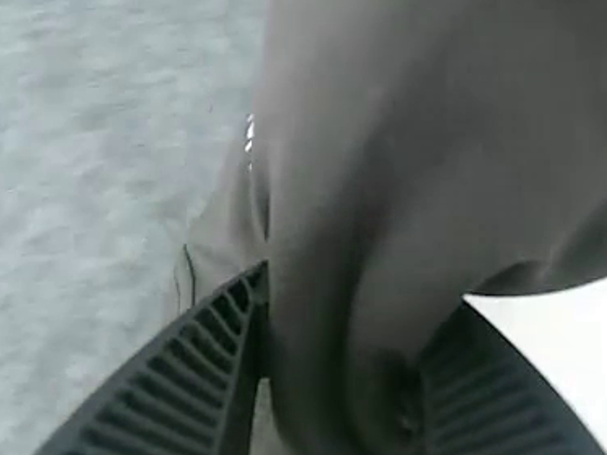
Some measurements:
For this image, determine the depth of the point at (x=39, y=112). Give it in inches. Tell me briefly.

The distance from the camera to the point at (x=39, y=112) is 13.6 inches.

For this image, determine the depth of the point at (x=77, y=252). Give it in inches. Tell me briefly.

The distance from the camera to the point at (x=77, y=252) is 13.2 inches.

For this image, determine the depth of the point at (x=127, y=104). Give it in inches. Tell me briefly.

The distance from the camera to the point at (x=127, y=104) is 13.3 inches.

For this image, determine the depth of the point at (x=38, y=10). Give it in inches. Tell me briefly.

The distance from the camera to the point at (x=38, y=10) is 13.8 inches.

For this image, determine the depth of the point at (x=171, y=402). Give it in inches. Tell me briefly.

The distance from the camera to the point at (x=171, y=402) is 4.0 inches.

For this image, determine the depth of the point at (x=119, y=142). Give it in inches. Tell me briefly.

The distance from the camera to the point at (x=119, y=142) is 13.3 inches.

